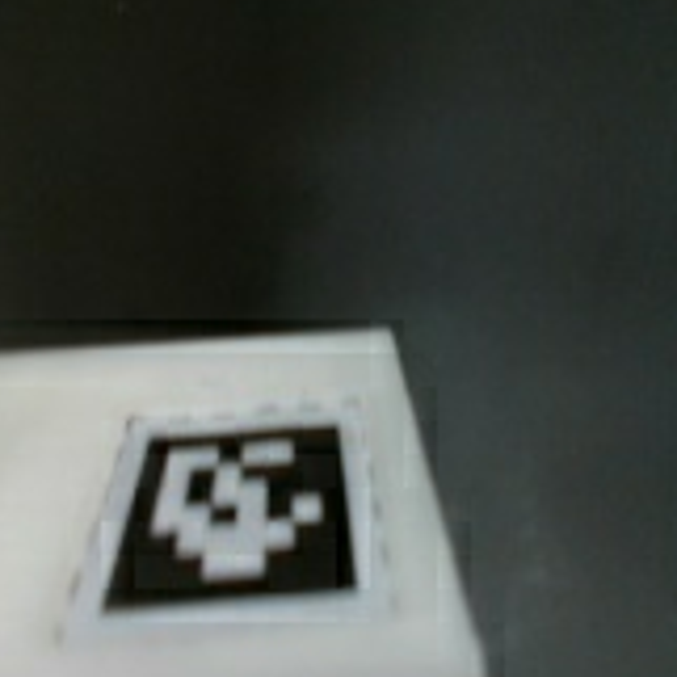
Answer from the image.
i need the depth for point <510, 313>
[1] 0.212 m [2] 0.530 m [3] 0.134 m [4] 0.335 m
3

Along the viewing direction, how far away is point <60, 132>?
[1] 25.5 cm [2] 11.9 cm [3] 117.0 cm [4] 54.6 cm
2

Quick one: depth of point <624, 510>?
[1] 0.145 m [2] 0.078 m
1

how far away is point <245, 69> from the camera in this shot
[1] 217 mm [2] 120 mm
2

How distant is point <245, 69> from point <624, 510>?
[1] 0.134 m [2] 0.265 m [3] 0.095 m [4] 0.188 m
3

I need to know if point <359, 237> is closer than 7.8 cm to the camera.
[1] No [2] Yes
1

